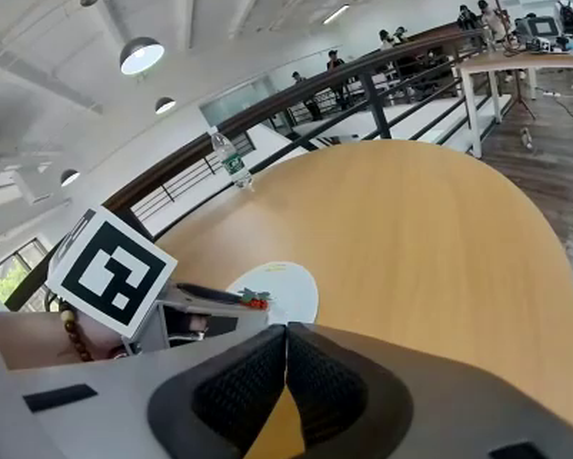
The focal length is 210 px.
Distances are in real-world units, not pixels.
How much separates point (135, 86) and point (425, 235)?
6.561m

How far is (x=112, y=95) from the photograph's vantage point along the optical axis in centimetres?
387.6

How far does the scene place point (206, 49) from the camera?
4366 mm

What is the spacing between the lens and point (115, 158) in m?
4.506

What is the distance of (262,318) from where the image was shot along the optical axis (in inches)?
8.76

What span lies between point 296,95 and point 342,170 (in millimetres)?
604

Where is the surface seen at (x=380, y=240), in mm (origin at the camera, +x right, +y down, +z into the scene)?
(118, 15, 259)

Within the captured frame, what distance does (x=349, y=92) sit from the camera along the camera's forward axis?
4024 mm

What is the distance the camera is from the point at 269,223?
438 mm

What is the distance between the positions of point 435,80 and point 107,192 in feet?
24.801

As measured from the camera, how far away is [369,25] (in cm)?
448.4

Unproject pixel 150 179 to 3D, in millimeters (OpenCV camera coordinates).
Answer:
(-520, -185, 735)

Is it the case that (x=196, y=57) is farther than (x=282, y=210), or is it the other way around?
(x=196, y=57)

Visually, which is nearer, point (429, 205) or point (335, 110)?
point (429, 205)

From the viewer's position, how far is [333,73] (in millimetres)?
894

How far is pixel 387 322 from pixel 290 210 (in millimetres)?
302

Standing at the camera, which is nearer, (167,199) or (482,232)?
(482,232)
